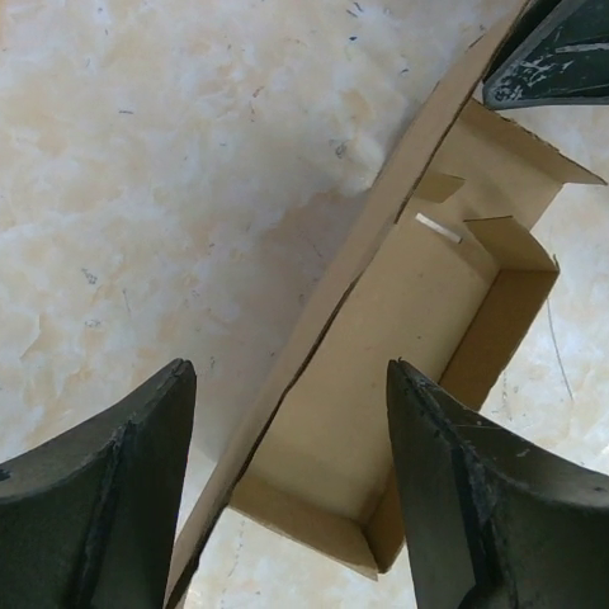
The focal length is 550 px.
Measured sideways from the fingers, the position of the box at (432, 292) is 8.1 centimeters to the right.
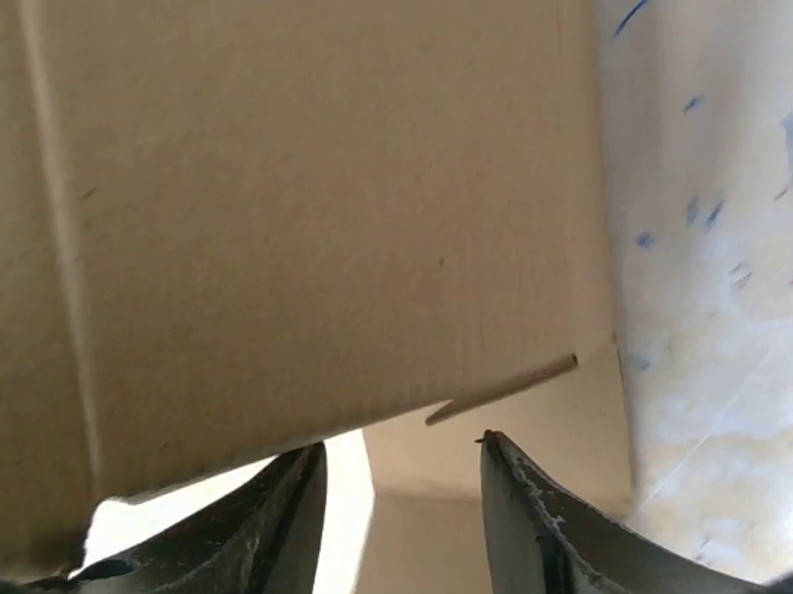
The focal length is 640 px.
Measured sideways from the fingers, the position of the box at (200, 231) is 2.9 centimeters to the left.
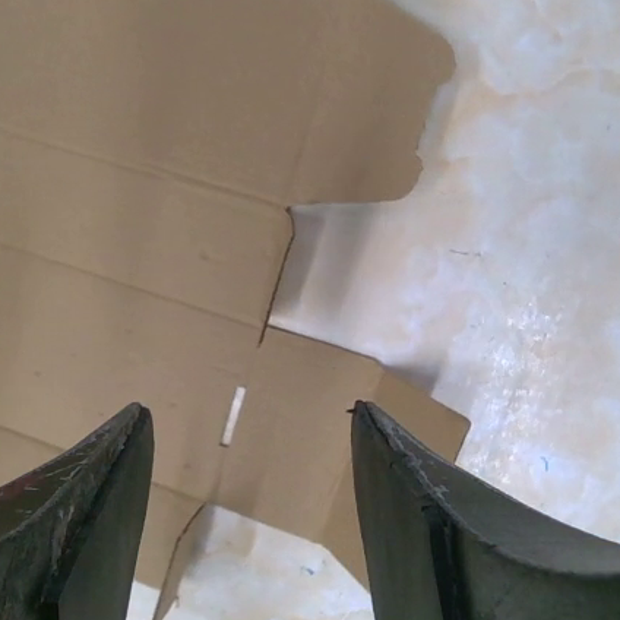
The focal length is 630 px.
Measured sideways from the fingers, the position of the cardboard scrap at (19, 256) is 10.9 centimeters to the left.
